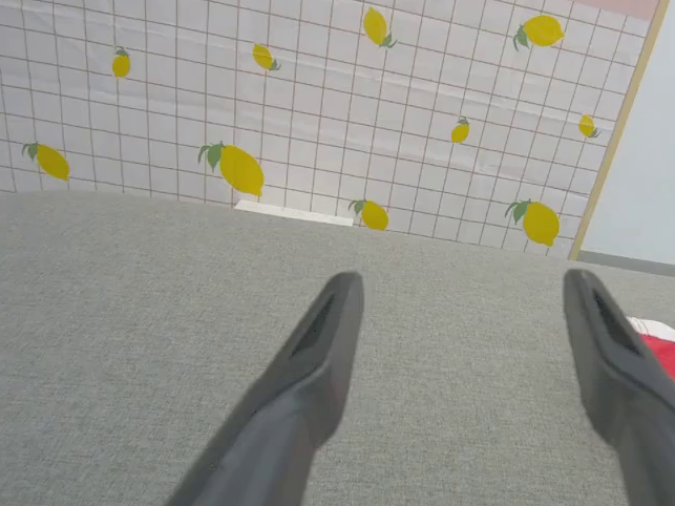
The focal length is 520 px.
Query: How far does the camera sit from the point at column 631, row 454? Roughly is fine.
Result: Depth: 0.07 m.
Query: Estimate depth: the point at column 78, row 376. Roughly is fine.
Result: It's about 0.30 m away.
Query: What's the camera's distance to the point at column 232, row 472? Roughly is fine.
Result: Roughly 0.07 m from the viewpoint.
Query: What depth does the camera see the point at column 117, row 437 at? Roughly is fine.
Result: 0.27 m, roughly.
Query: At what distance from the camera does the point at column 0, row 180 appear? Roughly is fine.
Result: About 1.10 m from the camera.
